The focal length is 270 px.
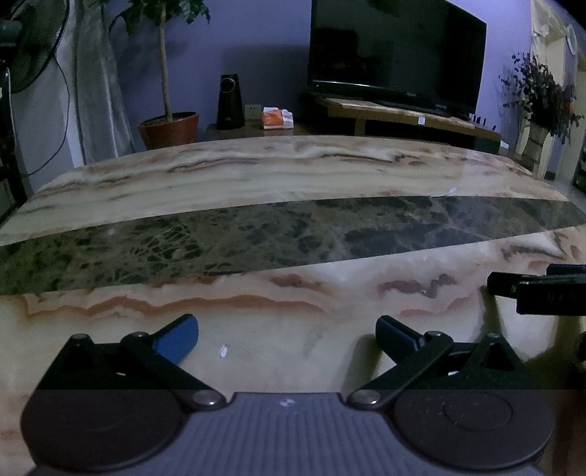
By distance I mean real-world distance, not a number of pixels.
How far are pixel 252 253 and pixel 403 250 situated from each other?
130 mm

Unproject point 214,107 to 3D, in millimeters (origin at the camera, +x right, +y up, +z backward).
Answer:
(-377, 741, -1215)

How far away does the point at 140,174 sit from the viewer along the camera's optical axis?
361mm

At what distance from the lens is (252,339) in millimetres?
152

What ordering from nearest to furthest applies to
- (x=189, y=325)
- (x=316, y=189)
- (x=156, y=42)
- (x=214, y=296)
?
(x=189, y=325), (x=214, y=296), (x=316, y=189), (x=156, y=42)

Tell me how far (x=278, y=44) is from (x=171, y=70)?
55.7cm

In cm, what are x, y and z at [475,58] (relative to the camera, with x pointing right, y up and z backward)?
(108.5, 112.9, -97.6)

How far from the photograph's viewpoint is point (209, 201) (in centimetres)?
28.7

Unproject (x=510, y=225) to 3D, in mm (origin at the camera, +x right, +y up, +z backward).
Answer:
(299, 36, -274)

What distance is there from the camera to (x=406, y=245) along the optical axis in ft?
0.752

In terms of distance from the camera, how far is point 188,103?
116.7 cm

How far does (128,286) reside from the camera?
7.12 inches

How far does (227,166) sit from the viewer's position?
372 millimetres

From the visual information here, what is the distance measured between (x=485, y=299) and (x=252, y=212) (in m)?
0.230

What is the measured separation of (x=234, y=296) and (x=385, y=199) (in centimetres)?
21.5

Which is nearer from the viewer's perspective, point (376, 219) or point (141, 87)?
point (376, 219)

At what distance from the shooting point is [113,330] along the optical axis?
0.487ft

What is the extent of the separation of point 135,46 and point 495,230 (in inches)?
62.49

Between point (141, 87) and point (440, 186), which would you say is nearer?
point (440, 186)

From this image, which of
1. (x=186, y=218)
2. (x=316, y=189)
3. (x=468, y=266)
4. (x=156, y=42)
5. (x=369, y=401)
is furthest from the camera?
(x=156, y=42)

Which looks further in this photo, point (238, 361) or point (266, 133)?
point (266, 133)

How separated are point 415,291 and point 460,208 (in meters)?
0.189

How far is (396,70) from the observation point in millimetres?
1008
